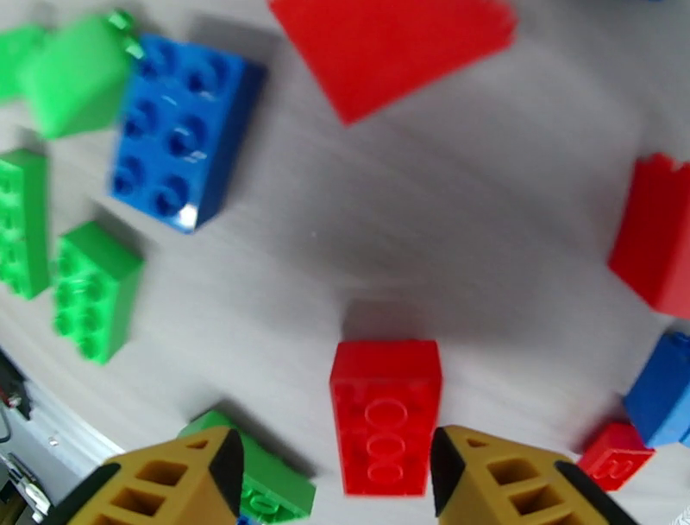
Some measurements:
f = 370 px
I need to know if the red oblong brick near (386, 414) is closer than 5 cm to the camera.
No
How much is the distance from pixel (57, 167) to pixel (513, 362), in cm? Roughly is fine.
19 cm
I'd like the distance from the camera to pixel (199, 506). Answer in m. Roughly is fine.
0.06 m
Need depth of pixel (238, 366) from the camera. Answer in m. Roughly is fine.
0.13 m
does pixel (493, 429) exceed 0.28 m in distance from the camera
No
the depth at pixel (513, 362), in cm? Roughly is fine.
11 cm
